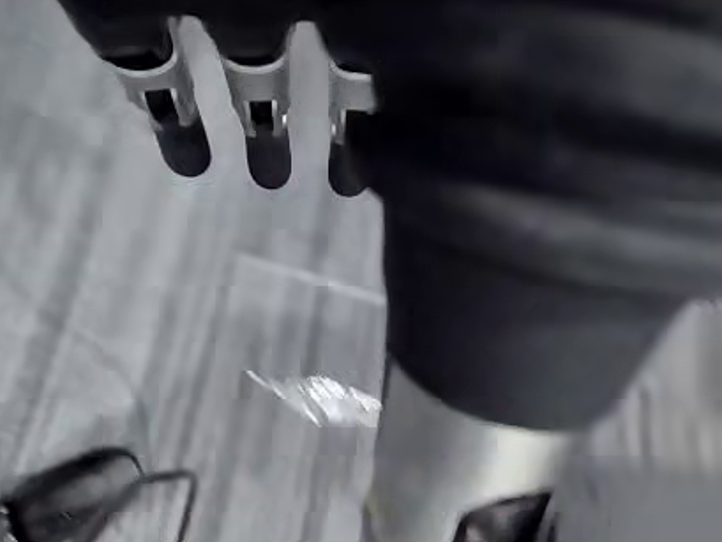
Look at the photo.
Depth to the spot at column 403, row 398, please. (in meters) Approximately 0.119m.
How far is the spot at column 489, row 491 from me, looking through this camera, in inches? Approximately 4.7in.
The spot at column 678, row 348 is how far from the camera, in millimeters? Approximately 877mm.
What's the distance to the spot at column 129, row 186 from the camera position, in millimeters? Approximately 619mm.
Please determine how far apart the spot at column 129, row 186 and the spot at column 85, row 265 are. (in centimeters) Approximately 10.8cm.
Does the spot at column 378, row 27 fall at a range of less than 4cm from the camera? No.
